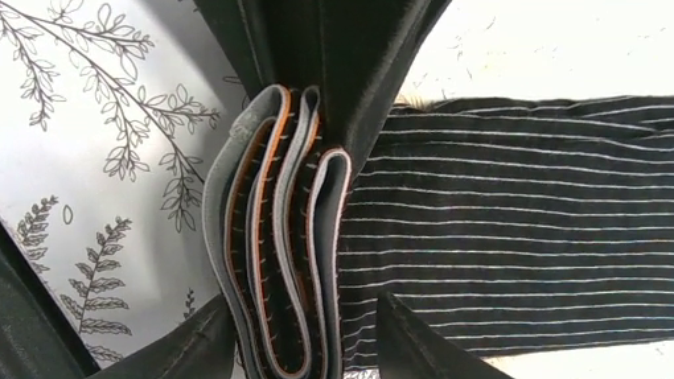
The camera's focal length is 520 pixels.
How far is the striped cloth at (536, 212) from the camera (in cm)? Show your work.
True span: about 9.2 cm
Endpoints: (529, 101), (546, 349)
Span in pixels = sqrt((546 - 529)^2 + (349 - 101)^2) = 249 px
Distance = focal length * true span / span in pixels = 520 * 9.2 / 249 = 19.2 cm
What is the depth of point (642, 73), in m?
0.194
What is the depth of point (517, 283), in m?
0.184
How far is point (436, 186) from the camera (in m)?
0.170
